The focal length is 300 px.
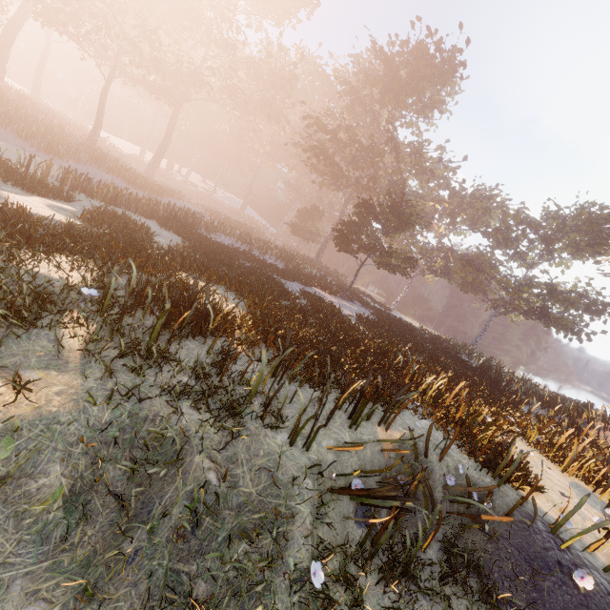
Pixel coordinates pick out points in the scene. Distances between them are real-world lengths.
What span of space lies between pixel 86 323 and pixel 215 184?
2895 inches

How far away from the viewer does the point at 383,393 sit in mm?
7938

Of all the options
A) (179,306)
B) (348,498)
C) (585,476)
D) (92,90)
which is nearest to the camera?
(348,498)

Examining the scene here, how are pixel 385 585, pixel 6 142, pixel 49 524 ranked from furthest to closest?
pixel 6 142 > pixel 385 585 > pixel 49 524

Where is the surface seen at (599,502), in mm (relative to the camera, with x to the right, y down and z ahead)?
(8247, 5547, 8555)

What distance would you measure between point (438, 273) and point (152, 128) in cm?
6023

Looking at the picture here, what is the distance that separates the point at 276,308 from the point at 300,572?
921 centimetres

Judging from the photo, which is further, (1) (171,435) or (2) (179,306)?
(2) (179,306)

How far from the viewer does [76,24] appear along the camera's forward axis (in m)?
27.5

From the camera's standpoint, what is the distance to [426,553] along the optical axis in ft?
17.8

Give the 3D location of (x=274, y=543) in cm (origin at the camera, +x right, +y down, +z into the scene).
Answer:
(-36, 277, 354)

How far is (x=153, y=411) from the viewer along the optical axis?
13.8 feet

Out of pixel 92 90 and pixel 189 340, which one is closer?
pixel 189 340

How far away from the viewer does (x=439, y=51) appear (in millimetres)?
29172

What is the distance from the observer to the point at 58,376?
392cm

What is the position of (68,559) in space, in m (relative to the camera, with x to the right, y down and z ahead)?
(-2.48, 2.66, 3.19)

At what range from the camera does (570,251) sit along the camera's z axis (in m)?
30.5

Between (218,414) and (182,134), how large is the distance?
77.6 metres

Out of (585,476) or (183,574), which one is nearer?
(183,574)

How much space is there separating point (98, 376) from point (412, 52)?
3823 cm

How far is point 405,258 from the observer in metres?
23.2

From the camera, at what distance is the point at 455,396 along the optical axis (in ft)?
35.2

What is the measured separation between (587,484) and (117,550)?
500 inches
